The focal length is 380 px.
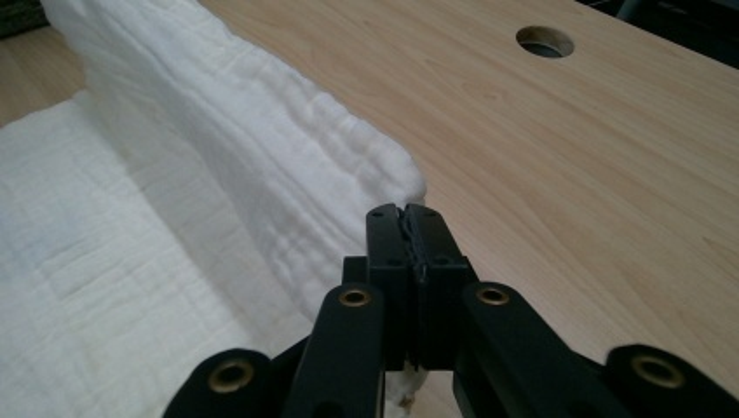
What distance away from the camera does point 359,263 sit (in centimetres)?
8.6

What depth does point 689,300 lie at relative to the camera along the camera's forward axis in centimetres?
19.5

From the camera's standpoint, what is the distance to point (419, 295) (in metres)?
0.08

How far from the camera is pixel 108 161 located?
0.23m

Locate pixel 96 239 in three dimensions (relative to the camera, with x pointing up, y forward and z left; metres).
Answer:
(-0.017, 0.203, 0.147)

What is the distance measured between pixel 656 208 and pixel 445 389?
173 millimetres

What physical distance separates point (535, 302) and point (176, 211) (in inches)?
7.88

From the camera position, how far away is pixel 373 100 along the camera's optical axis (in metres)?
0.28

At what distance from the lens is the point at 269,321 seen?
0.18 m

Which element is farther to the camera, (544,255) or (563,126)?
(563,126)

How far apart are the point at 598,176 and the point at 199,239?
9.60 inches

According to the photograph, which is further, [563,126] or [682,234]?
[563,126]

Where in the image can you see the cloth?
[216,157]

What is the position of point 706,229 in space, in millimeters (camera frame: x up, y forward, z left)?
(-12, 220, -198)

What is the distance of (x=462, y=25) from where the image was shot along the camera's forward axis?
1.108 ft

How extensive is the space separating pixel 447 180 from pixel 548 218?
63mm

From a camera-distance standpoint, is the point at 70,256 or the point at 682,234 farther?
the point at 682,234

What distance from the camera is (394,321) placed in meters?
0.08
